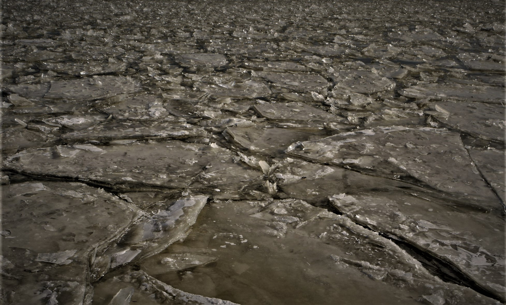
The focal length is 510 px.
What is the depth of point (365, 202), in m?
2.945
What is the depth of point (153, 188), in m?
3.006
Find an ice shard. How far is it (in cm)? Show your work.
Position in the image: (405, 159)
Edges: (291, 146), (493, 193)
Size in the image = sqrt((493 - 291)^2 + (193 - 146)^2) = 207 px
Actual size ≈ 140.0 cm
Distance = focal length * actual size / size in the image = 510 * 140.0 / 207 = 344.9 cm
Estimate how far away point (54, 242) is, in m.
2.519
